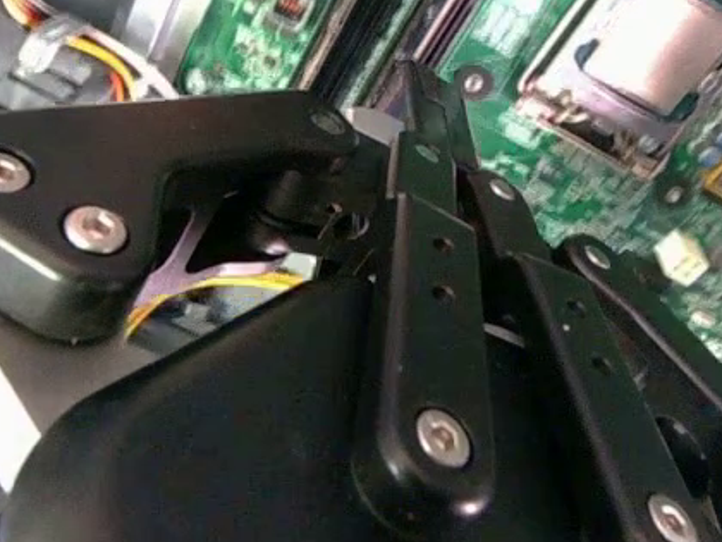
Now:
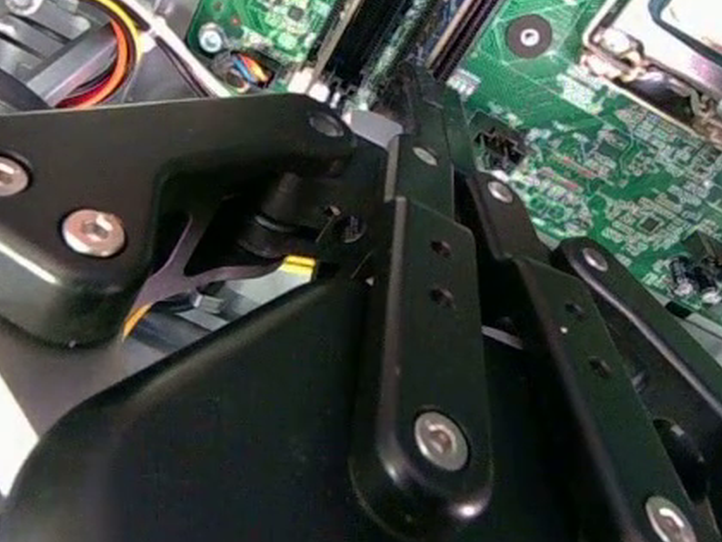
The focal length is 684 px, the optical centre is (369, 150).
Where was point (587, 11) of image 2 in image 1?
[521, 62]
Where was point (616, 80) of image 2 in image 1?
[549, 120]
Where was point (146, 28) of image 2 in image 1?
[140, 77]
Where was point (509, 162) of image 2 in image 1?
hidden
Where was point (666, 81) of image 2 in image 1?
[592, 121]
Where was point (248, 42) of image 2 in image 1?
[229, 86]
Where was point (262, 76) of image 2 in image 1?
hidden
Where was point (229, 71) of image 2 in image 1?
hidden
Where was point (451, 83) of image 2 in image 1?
hidden
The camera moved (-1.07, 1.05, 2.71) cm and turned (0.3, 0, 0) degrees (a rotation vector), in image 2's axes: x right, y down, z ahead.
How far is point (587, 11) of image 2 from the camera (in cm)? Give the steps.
In image 1: (521, 62)
Lens distortion: small
Without the rotation = (521, 62) rotated by (-0.3, 0, 0) degrees = (521, 66)
Disparity in x = 521 - 587 = -66 px
Pixels from centre = 521 - 369 = 152 px
Depth = (focal length · move right - pixels from centre · move ahead) / disparity = (684 · (-1.07) - 152 · 2.71) / (-66) = (-731.88 - 411.92) / (-66) = -1143.8 / (-66) = 17.3 cm
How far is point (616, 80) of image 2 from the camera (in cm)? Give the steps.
In image 1: (549, 120)
Lens distortion: small
Without the rotation = (549, 120) rotated by (-0.3, 0, 0) degrees = (549, 124)
Disparity in x = 549 - 616 = -67 px
Pixels from centre = 549 - 369 = 180 px
Depth = (focal length · move right - pixels from centre · move ahead) / disparity = (684 · (-1.07) - 180 · 2.71) / (-67) = (-731.88 - 487.8) / (-67) = -1219.68 / (-67) = 18.2 cm
